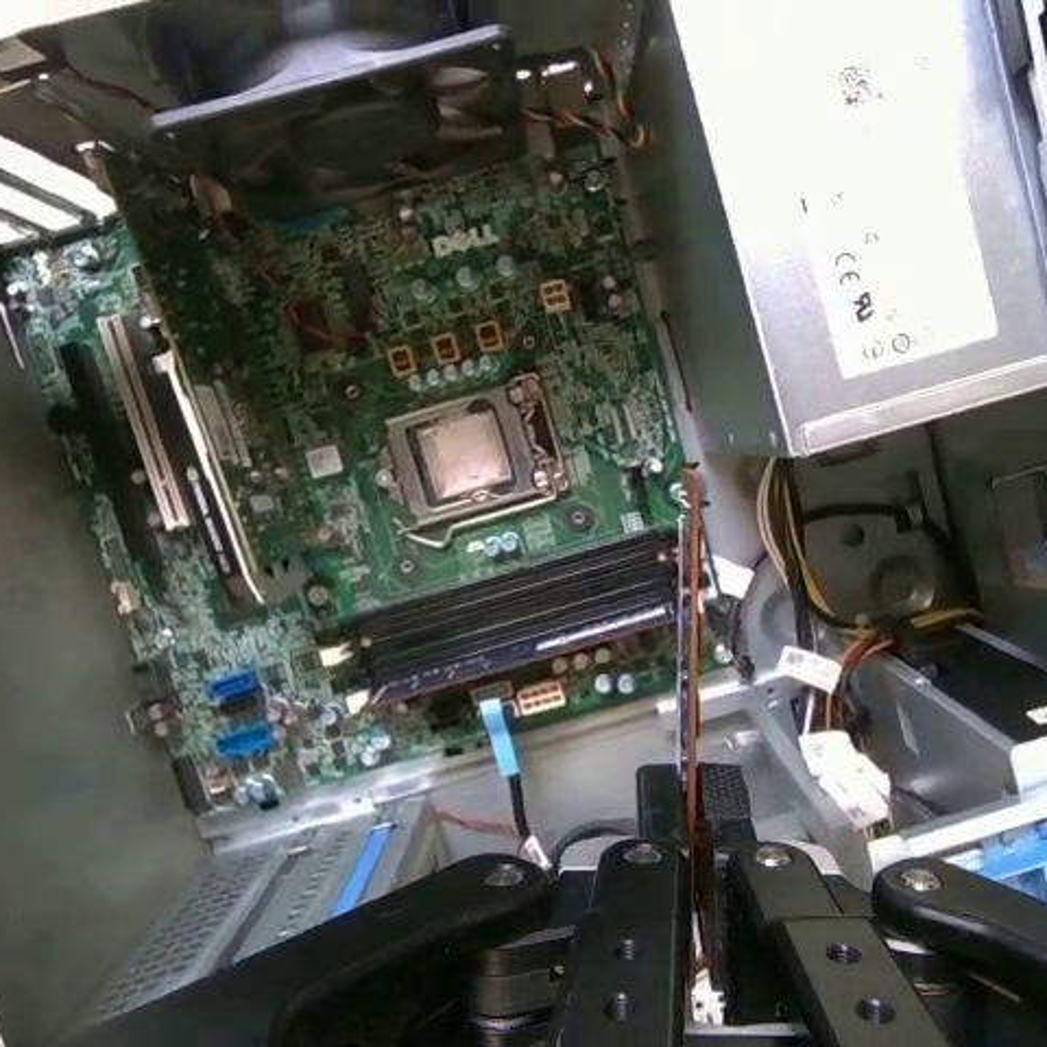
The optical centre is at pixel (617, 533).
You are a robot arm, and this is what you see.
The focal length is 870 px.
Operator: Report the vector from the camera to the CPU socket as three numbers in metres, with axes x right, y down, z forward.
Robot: [-0.059, -0.031, 0.354]
